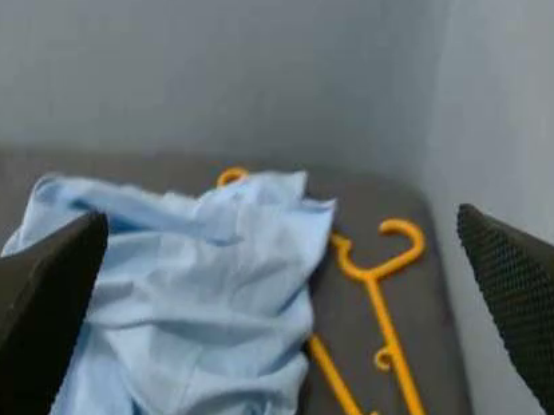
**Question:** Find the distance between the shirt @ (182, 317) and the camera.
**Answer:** Approx. 0.361m.

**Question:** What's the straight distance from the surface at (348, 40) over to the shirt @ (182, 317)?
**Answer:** Approx. 0.408m.

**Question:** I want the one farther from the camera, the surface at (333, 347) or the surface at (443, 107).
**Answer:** The surface at (443, 107).

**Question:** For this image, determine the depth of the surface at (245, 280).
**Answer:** Approx. 0.385m.

